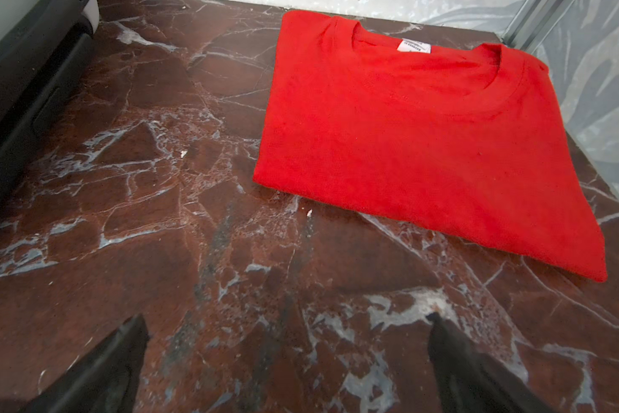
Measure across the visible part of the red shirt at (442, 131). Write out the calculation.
True size ≈ 24.8 cm
Opposite edges: (272, 83), (574, 170)
Size in the image = √((574 - 272)² + (170 - 83)²) = 314 px
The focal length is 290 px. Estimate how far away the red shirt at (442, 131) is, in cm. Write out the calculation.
Depth = focal length · true size / size in the image = 290 · 24.8 / 314 = 22.9 cm
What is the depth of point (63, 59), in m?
0.209
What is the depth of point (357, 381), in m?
0.141
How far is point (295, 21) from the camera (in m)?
0.299
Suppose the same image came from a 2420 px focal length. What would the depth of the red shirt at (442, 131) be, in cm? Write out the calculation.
Depth = focal length · true size / size in the image = 2420 · 24.8 / 314 = 191.1 cm
